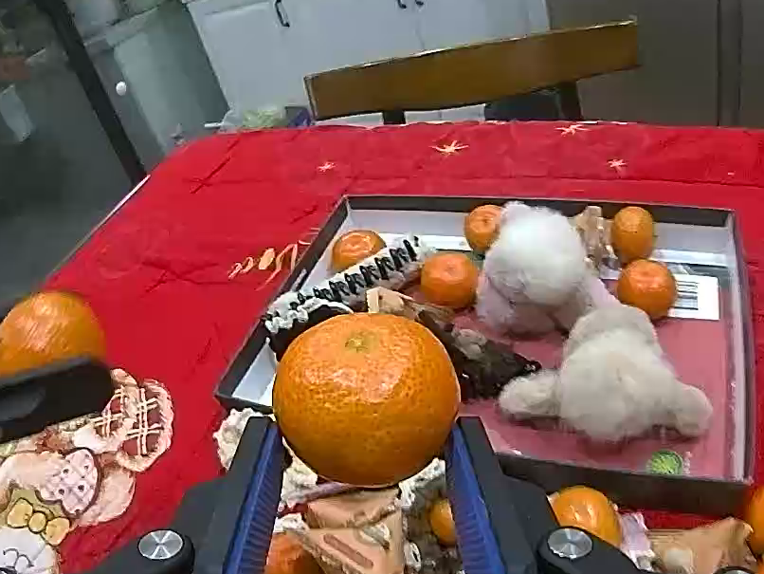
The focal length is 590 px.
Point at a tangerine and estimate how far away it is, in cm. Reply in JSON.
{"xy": [366, 391], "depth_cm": 10.8}
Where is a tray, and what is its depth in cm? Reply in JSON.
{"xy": [698, 241], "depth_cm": 36.6}
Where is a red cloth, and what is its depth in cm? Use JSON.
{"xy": [166, 301], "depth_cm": 51.7}
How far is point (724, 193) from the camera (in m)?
0.417
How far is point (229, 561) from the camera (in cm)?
7.7
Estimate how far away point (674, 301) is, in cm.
33.1
